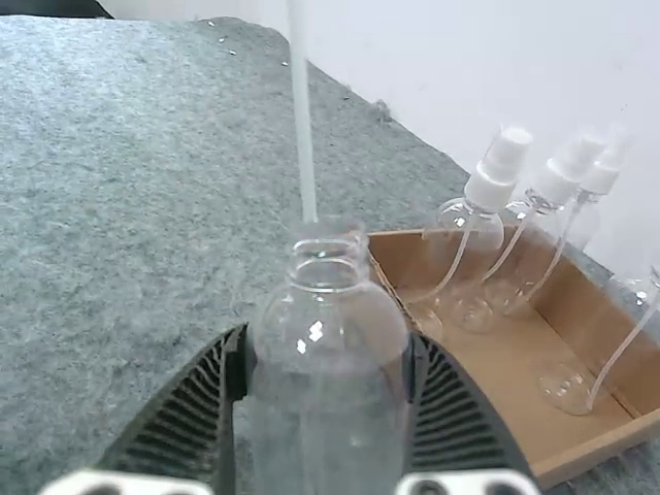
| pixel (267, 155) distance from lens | 47cm |
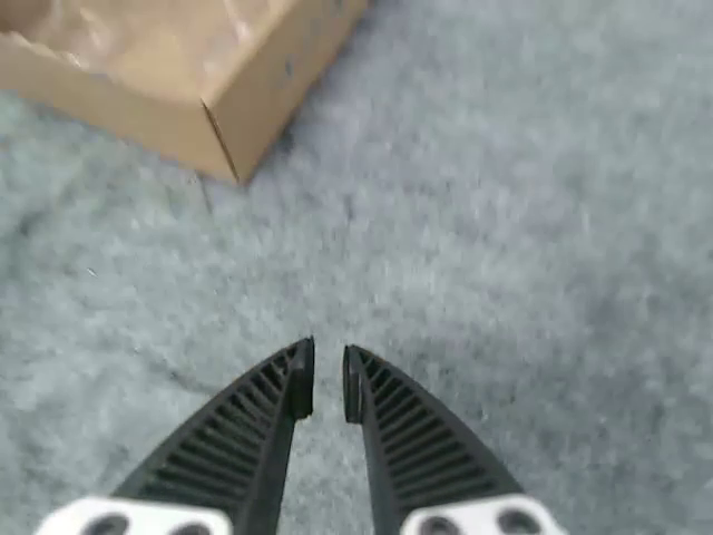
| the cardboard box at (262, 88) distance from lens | 20cm |
